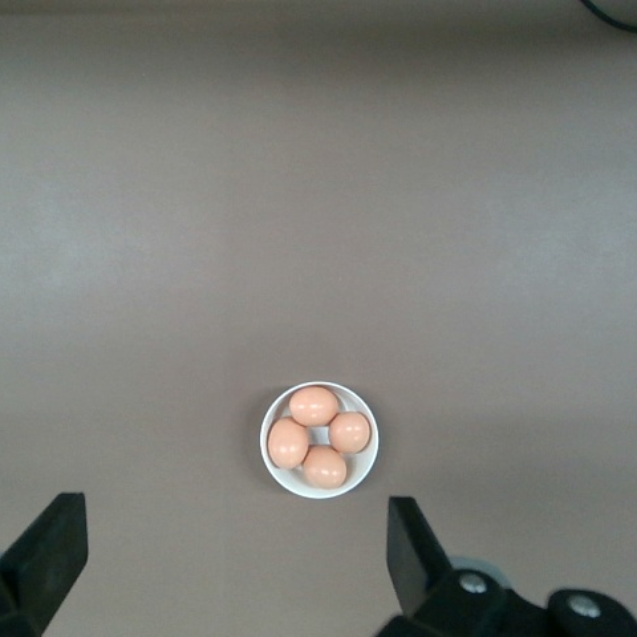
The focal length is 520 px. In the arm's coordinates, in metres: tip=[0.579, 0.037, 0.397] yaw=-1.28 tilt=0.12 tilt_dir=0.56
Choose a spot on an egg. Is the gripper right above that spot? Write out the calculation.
Egg: pixel (349, 427)
Spot straight below the gripper: (274, 375)
Error right in the image ≈ 0.076 m
Error up in the image ≈ -0.049 m
Image right, in the arm's axes = (cos(yaw), sin(yaw)) = (cos(-1.28), sin(-1.28)) = (0.287, -0.958)
Image up, in the arm's axes = (-sin(yaw), cos(yaw)) = (0.958, 0.287)
Move = error right · image right + error up · image up = 0.076 · (0.287, -0.958) + (-0.049) · (0.958, 0.287) = (-0.025, -0.087) m
Target = tip + move = (0.579, 0.037) + (-0.025, -0.087) = (0.554, -0.050) m
Distance to move = √((-0.025)² + (-0.087)²) = 0.091 m
Lined up (within 0.02 m)? 0.091 ≥ 0.02, so no
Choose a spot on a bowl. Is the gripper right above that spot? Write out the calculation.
Bowl: pixel (358, 463)
Spot straight below the gripper: (274, 375)
Error right in the image ≈ 0.086 m
Error up in the image ≈ -0.088 m
Image right, in the arm's axes = (cos(yaw), sin(yaw)) = (cos(-1.28), sin(-1.28)) = (0.287, -0.958)
Image up, in the arm's axes = (-sin(yaw), cos(yaw)) = (0.958, 0.287)
Move = error right · image right + error up · image up = 0.086 · (0.287, -0.958) + (-0.088) · (0.958, 0.287) = (-0.060, -0.108) m
Target = tip + move = (0.579, 0.037) + (-0.060, -0.108) = (0.519, -0.071) m
Distance to move = √((-0.060)² + (-0.108)²) = 0.124 m
Lined up (within 0.02 m)? 0.124 ≥ 0.02, so no
